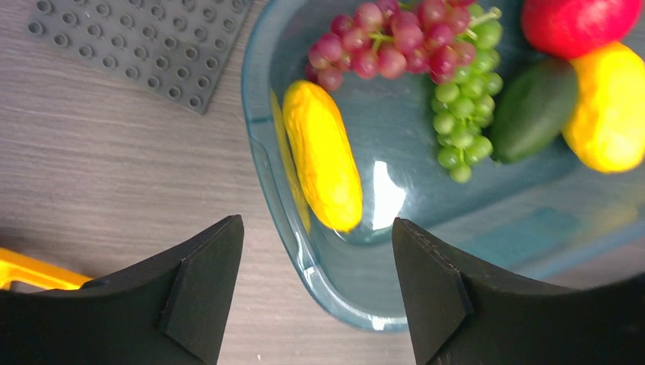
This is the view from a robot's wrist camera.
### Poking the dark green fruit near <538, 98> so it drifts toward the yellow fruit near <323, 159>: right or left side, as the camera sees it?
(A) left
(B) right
B

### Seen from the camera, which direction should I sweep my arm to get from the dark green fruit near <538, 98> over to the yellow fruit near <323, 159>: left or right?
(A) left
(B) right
A

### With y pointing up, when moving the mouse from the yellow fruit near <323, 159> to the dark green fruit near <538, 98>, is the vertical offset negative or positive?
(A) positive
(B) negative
A

